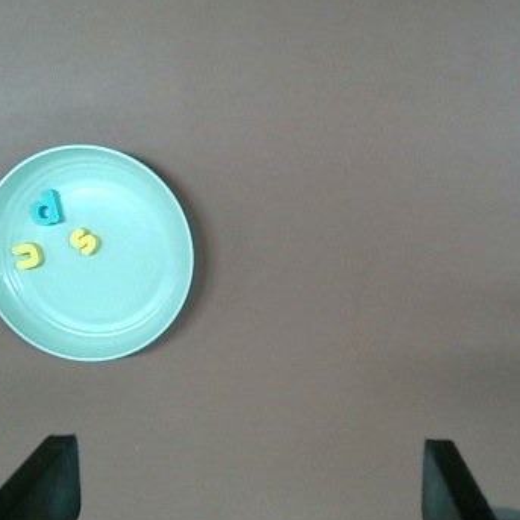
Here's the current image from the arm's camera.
<question>How much reach is still needed along the approach axis to get level with the blue plate at (97,305)? (Unit: centimeters)</question>
<answer>38.8 cm</answer>
<question>Give me the side offset to the blue plate at (97,305), measured from the fingertips. (Unit: centimeters)</question>
<answer>left by 17.2 cm</answer>
